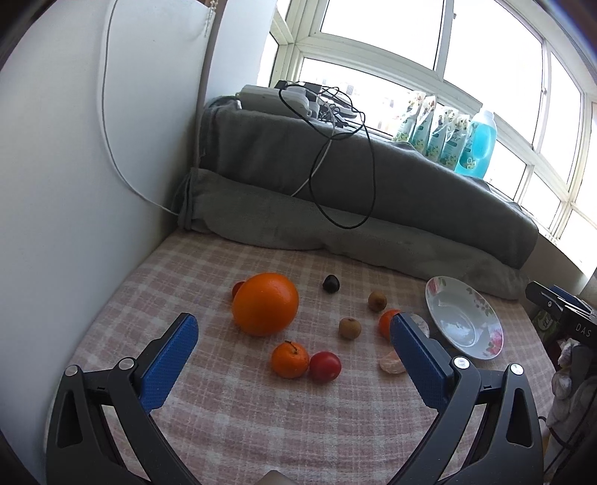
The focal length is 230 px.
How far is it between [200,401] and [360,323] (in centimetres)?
21.1

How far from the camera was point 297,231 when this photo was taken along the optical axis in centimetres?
36.5

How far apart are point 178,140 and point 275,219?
0.211 metres

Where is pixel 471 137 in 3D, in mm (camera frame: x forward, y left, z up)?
(558, -622, 388)

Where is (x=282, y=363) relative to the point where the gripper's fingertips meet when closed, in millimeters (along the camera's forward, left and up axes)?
(61, 11, -71)

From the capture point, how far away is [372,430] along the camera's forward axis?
15.9 cm

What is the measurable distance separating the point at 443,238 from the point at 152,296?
0.497 meters

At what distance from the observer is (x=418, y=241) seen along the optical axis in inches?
14.56

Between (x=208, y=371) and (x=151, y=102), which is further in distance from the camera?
(x=151, y=102)

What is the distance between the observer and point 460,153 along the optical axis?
23.94 inches

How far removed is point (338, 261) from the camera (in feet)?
1.244

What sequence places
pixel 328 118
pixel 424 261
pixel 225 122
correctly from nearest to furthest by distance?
pixel 225 122, pixel 424 261, pixel 328 118

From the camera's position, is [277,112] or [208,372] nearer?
[208,372]

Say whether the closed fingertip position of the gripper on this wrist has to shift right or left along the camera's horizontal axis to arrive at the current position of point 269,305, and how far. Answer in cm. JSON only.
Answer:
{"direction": "left", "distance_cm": 2.3}

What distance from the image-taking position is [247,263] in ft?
1.081

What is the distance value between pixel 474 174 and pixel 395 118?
54.3cm

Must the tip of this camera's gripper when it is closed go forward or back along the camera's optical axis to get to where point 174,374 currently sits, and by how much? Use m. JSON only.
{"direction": "back", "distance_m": 0.056}

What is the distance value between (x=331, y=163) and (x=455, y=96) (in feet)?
3.439

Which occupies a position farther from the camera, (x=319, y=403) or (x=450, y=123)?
(x=450, y=123)

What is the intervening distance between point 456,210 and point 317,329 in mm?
346

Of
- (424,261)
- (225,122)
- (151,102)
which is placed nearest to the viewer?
(151,102)

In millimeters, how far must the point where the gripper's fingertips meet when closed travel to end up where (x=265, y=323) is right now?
94

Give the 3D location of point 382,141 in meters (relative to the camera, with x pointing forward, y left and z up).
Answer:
(0.343, -0.151, 0.183)

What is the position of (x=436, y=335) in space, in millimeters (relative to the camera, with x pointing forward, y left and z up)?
(276, -212, -130)

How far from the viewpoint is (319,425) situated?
161 millimetres

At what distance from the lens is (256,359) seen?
21.1 centimetres

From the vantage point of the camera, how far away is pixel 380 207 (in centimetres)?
38.0
